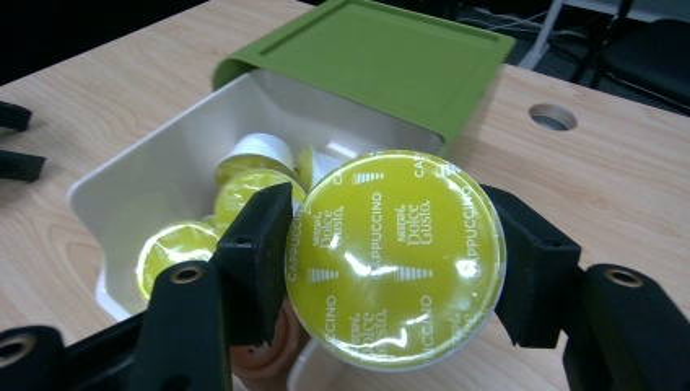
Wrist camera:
Of the point at (x=261, y=75) and the point at (x=554, y=282), the one farther from the camera is the point at (x=261, y=75).
The photo places the yellow-green capsule at (x=397, y=258) at a depth of 8.0 cm.
Between the point at (x=443, y=199) and the tray at (x=155, y=175), the one more in the foreground is the point at (x=443, y=199).
Along the camera's viewing axis, the point at (x=529, y=75) is 44.0 cm out.
Of the point at (x=251, y=251) and the point at (x=451, y=136), the one sitting further away is the point at (x=451, y=136).
The depth at the point at (x=586, y=194) is 31.1 cm.
Straight-line distance, the tray at (x=155, y=175) to the point at (x=443, y=199): 17.0 cm.
